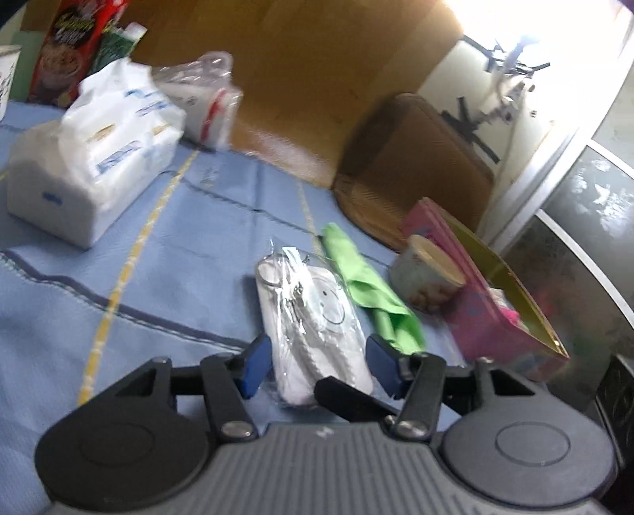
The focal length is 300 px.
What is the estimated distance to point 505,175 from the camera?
64.4 centimetres

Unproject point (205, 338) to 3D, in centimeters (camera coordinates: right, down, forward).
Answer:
(-6.5, 3.7, 15.0)

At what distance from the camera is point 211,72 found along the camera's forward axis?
0.32 m

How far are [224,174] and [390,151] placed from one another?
320 mm

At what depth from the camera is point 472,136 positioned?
543mm

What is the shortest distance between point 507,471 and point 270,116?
0.51m

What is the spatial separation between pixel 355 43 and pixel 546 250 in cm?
65.2

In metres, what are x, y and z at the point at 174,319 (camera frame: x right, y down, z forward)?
(-0.083, 0.027, 0.146)

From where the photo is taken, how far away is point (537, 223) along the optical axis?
63.2cm

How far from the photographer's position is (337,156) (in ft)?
1.68

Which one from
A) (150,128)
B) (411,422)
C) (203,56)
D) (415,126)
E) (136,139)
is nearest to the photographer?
(411,422)

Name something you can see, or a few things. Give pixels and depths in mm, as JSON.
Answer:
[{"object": "bagged white plush", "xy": [317, 329], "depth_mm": 165}]

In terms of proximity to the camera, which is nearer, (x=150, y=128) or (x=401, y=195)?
(x=150, y=128)

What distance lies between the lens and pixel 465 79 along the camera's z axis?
0.45 metres

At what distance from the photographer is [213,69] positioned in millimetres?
322

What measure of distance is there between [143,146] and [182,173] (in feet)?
0.31

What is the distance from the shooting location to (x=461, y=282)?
12.31 inches

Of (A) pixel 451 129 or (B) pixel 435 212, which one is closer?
(B) pixel 435 212
